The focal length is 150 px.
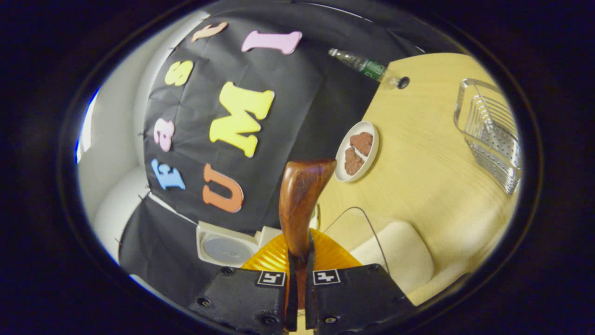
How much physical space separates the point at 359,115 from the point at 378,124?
18.1 centimetres

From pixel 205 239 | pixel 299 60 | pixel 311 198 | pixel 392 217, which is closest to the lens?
pixel 311 198

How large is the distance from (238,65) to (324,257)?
2.588 ft

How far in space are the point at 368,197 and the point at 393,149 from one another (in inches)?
5.57

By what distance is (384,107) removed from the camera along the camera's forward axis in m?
0.385

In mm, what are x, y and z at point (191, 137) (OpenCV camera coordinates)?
(-593, -214, 659)

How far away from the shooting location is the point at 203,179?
75.6 centimetres

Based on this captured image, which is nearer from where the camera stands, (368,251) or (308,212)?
(308,212)

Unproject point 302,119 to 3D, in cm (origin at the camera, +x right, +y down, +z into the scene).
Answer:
(1.8, -24.1, 58.5)

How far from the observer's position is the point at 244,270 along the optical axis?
0.206ft

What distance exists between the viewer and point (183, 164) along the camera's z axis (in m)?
0.723

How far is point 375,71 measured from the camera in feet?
0.898

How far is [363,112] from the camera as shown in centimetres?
54.1

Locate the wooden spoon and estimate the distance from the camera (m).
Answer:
(300, 204), 0.081 m

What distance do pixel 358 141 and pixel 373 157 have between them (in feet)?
0.366

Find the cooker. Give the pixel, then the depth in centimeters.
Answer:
[228,246], 38.6 centimeters

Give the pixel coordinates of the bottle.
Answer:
(365,67)

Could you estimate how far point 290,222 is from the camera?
8.6 cm

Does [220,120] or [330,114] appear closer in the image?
[330,114]

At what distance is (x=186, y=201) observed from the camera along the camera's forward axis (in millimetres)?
822
